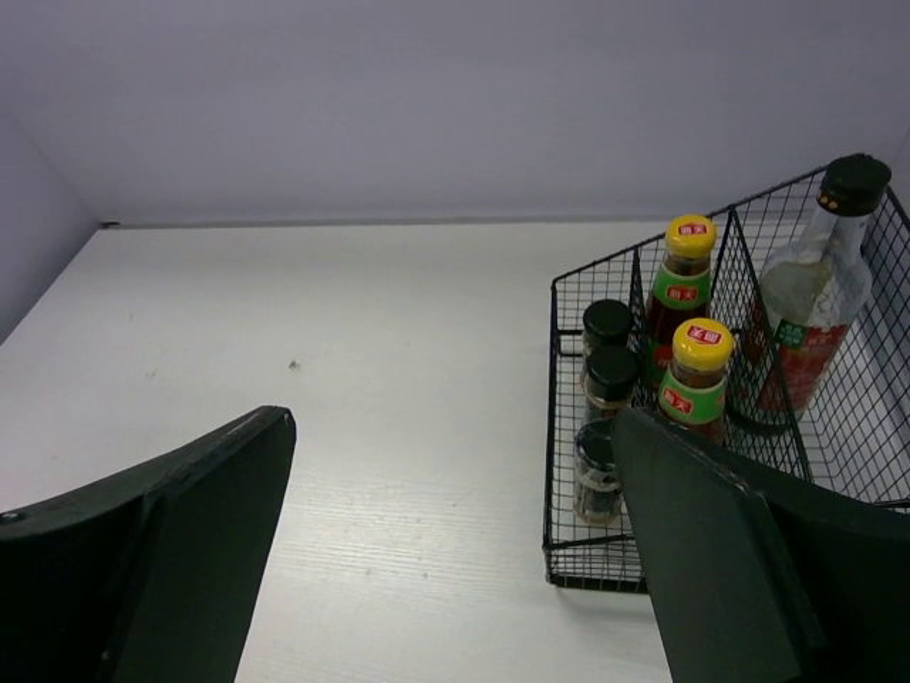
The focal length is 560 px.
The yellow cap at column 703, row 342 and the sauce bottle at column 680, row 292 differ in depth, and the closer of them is the yellow cap.
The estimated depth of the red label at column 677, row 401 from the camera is 35.6 cm.
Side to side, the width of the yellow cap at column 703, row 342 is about 3.2 cm.
